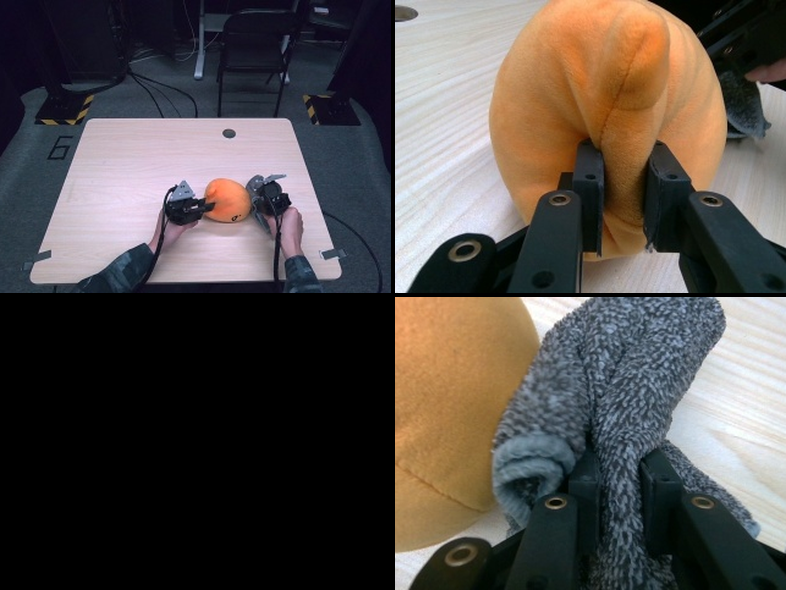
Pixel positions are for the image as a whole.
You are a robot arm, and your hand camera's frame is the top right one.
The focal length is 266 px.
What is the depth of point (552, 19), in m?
0.083
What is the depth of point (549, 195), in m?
0.072
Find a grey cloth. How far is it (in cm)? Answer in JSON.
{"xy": [740, 104], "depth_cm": 22.1}
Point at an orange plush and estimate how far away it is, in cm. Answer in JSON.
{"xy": [607, 92], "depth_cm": 7.9}
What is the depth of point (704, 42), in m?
0.213
